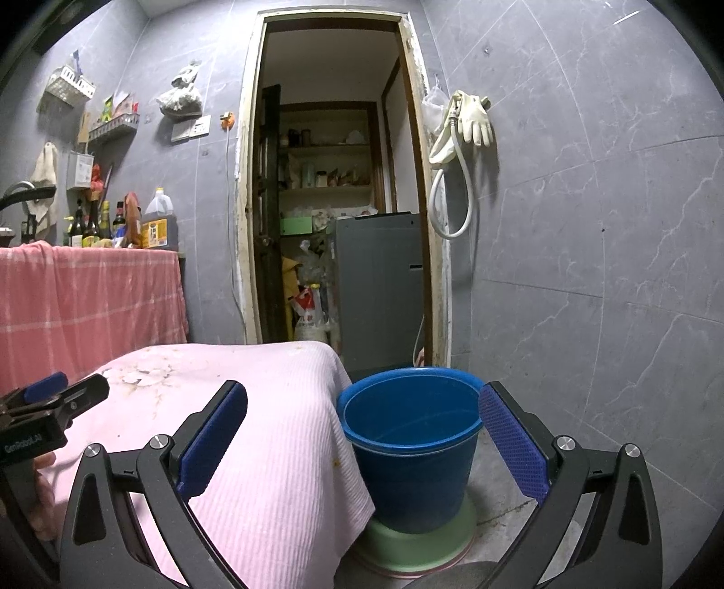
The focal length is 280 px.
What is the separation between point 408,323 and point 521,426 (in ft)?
4.421

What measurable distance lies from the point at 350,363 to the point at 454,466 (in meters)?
1.064

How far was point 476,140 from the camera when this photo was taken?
68.3 cm

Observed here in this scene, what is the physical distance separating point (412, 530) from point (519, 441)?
503 millimetres

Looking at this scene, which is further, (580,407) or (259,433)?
(580,407)

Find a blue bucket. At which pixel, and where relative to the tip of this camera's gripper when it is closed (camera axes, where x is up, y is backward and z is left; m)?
(410, 435), offset (-0.266, -0.443, -0.115)

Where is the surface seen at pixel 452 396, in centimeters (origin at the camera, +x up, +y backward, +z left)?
(-18.9, -51.3, -18.8)

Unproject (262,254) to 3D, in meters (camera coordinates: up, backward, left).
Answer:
(0.301, -1.678, 0.611)

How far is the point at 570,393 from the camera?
512 millimetres

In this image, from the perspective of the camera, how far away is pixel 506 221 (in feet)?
2.453

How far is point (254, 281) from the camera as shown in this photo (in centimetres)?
93.5

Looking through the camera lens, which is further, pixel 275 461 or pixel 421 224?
pixel 421 224

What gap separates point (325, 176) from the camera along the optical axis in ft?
6.915

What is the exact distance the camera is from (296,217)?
199.8cm

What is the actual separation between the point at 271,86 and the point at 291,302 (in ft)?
5.330

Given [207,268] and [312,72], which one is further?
[312,72]

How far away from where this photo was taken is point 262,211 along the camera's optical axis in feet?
5.439

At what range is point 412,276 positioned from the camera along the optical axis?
4.537 ft
